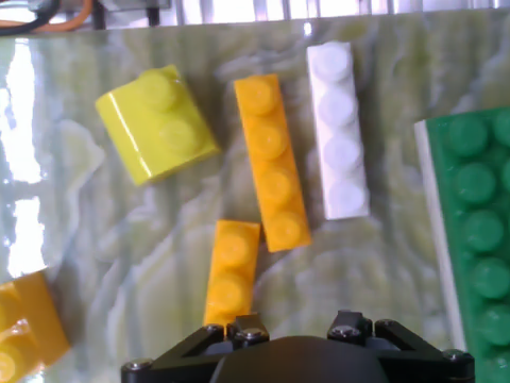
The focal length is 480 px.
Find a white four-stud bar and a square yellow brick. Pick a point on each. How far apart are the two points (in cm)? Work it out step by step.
White four-stud bar: at (330, 62), depth ≈ 33.1 cm
Square yellow brick: at (156, 126), depth ≈ 31.9 cm
Difference across the image ≈ 12.5 cm
Depth difference = 33.1 − 31.9 = 1.2 cm
Distance = √(difference across the image² + depth difference²) = √(12.5² + 1.2²) = 12.6 cm
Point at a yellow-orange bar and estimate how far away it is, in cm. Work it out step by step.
Location: (257, 89)
Opposite edges: (255, 77), (290, 248)
Size in pixels = √((290 − 255)² + (248 − 77)²) = 175 px
Actual size ≈ 12.1 cm
Depth = focal length × actual size / size in pixels = 480 × 12.1 / 175 = 33.2 cm
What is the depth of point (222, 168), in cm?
36.5
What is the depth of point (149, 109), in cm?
31.9
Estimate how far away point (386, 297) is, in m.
0.374
